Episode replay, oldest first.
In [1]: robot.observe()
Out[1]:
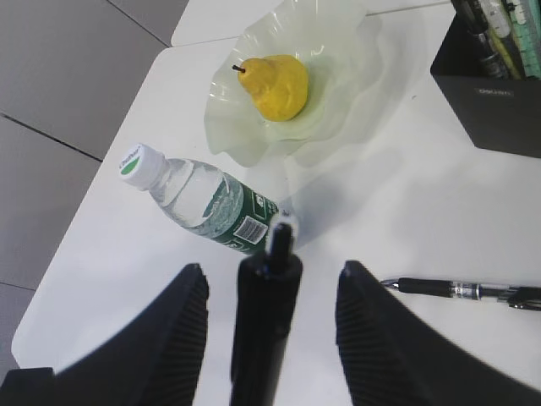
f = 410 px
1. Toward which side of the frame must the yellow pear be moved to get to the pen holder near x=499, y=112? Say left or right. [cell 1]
Right.
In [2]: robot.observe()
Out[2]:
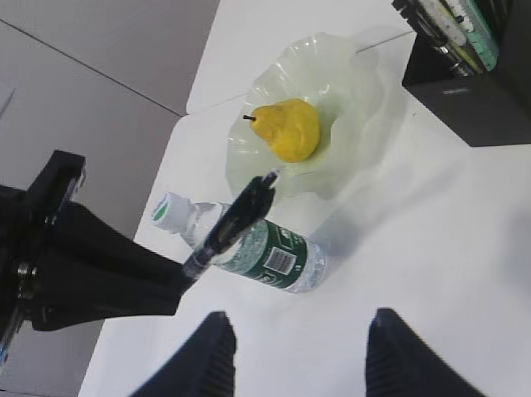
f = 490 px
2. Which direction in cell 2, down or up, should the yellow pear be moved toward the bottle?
Down.
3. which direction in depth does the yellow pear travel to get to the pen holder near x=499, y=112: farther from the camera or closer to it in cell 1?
Closer.
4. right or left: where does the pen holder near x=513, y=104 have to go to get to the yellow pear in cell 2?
Left.
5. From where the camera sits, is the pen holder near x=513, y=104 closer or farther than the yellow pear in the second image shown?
Closer.
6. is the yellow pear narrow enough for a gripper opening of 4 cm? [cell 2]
No.
